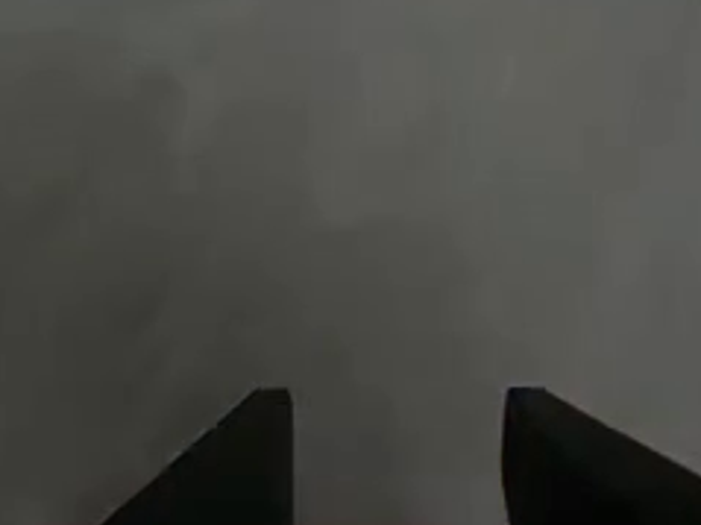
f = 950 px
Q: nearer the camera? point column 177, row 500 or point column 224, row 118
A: point column 177, row 500
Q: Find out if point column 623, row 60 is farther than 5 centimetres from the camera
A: yes
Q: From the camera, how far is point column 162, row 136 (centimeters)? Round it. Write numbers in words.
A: eleven centimetres
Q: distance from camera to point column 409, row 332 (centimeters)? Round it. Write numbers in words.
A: twelve centimetres
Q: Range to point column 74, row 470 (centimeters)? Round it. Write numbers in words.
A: eleven centimetres
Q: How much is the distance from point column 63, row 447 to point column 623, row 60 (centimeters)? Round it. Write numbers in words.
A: nine centimetres
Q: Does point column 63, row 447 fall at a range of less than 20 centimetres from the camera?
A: yes
